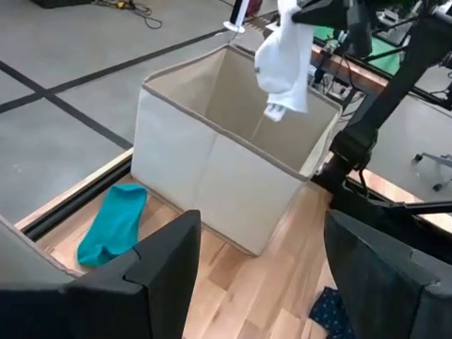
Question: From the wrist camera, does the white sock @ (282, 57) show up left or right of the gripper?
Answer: Right.

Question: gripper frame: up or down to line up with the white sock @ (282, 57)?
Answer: Up.

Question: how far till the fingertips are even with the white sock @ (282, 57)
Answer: 385 mm.

